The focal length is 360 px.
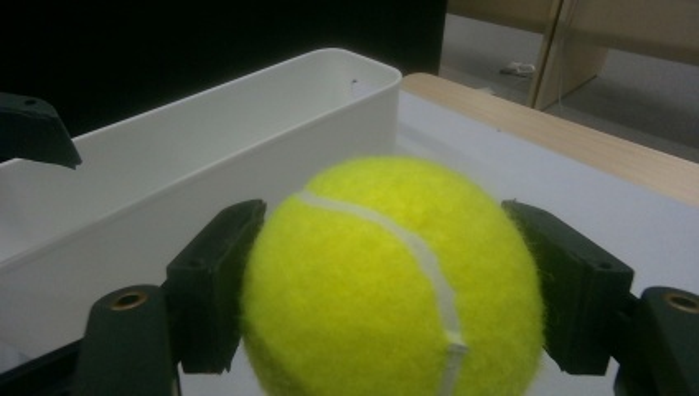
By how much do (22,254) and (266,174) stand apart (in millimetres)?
117

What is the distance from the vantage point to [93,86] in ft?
2.740

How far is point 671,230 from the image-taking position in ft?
0.821

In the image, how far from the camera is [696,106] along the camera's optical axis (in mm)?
1527

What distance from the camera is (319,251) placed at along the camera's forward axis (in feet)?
0.177

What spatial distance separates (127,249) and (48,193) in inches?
3.59

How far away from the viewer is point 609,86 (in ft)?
5.592

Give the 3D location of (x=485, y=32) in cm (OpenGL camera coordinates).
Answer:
(90.3, 109.3, -235.5)

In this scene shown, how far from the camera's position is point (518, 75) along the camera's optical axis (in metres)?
1.863

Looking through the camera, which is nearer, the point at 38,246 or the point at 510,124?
the point at 38,246

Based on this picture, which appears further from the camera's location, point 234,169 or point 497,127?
point 497,127

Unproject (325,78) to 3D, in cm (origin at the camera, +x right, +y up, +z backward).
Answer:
(-2.0, 10.4, -31.4)

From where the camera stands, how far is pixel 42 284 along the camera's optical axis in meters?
0.165

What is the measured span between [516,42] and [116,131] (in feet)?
8.048

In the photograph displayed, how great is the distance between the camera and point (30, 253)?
156 mm

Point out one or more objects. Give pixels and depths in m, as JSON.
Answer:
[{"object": "yellow felt", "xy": [391, 281], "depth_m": 0.051}]

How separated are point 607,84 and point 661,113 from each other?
11.38 inches
